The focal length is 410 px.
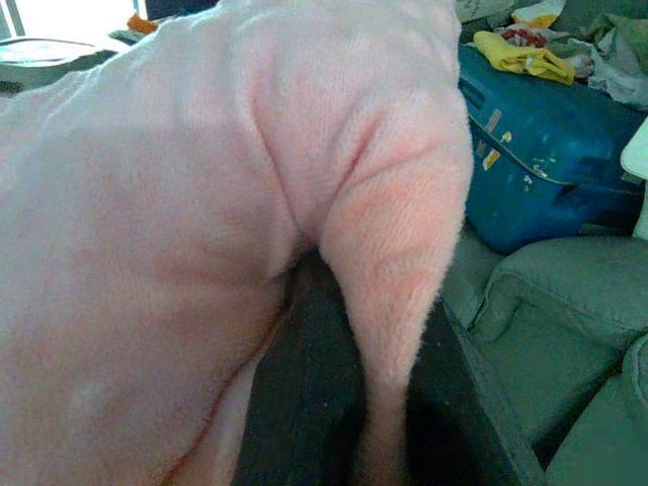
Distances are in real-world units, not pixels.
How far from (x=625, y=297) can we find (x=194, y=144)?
2.093 ft

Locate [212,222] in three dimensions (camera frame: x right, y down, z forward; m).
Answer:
(-0.022, -0.004, 0.081)

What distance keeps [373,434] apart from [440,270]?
0.087ft

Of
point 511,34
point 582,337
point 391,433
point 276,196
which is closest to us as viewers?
point 391,433

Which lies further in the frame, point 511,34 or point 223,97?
point 511,34

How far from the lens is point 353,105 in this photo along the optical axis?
7.5 centimetres

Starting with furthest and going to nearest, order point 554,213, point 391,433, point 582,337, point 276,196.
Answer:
point 554,213 > point 582,337 > point 276,196 > point 391,433

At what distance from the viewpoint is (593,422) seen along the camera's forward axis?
57.9 cm

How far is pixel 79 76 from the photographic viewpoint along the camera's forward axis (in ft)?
0.36

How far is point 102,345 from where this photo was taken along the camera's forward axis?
74 millimetres

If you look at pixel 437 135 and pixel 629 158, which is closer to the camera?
pixel 437 135

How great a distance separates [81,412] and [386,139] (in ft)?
0.23

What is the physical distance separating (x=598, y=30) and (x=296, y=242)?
4.246 feet

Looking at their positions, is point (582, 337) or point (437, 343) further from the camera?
point (582, 337)

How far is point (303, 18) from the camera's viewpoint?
0.297 feet

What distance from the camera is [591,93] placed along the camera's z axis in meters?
0.82

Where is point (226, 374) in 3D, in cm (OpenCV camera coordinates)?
(-1.9, 2.6, 8.1)

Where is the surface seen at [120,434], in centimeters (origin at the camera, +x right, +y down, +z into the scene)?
(-3.6, 3.4, 7.2)

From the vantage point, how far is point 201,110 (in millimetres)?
85

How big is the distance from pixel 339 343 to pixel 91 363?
0.151ft

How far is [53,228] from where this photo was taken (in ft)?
0.26

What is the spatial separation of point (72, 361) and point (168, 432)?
2.1 centimetres

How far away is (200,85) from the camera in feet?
0.29
